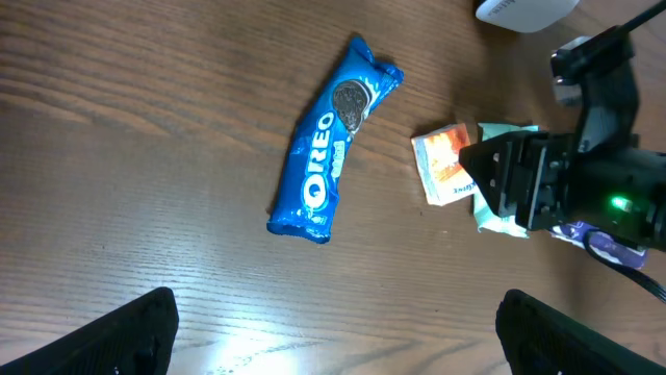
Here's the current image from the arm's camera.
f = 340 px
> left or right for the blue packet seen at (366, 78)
My answer: right.
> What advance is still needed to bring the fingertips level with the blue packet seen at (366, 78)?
That'd be 0.246 metres.
